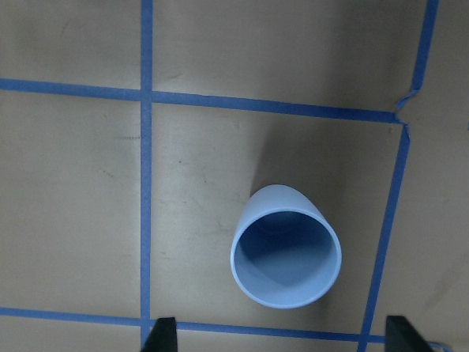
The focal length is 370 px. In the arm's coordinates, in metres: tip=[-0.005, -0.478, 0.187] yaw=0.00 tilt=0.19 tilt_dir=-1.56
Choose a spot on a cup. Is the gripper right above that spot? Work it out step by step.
Cup: pixel (287, 255)
Going straight down, the gripper lands at: (267, 191)
Error right in the image ≈ 0.017 m
Error up in the image ≈ -0.051 m
Image right, in the arm's axes = (cos(yaw), sin(yaw)) = (cos(0.00), sin(0.00)) = (1.000, 0.000)
Image up, in the arm's axes = (-sin(yaw), cos(yaw)) = (0.000, 1.000)
Move = error right · image right + error up · image up = 0.017 · (1.000, 0.000) + (-0.051) · (0.000, 1.000) = (0.017, -0.051) m
Target = tip + move = (-0.005, -0.478) + (0.017, -0.051) = (0.012, -0.529) m
Distance to move = √(0.017² + (-0.051)²) = 0.054 m
Lined up (within 0.02 m)? 0.054 ≥ 0.02, so no
